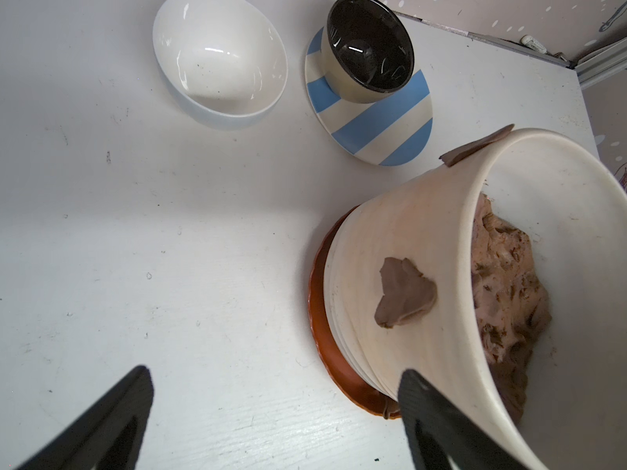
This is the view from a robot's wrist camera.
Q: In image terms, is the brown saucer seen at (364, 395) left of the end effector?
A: No.
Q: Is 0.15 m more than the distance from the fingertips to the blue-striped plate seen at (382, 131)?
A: No.
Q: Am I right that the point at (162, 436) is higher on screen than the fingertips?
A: No.
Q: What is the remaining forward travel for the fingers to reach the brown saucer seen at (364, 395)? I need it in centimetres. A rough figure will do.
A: 11 cm.
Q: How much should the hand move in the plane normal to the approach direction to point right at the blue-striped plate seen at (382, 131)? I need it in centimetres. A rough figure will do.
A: Right 14 cm, up 4 cm.
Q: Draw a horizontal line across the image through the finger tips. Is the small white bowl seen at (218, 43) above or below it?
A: Above.
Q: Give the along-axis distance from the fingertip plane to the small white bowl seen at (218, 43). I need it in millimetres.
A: 256 mm.
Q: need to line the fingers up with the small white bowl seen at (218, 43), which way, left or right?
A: Left.
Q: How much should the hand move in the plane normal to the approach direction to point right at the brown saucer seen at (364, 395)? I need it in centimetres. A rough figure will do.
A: Right 9 cm, down 18 cm.
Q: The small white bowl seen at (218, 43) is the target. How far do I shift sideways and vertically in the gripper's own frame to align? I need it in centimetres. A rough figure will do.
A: Left 6 cm, up 13 cm.
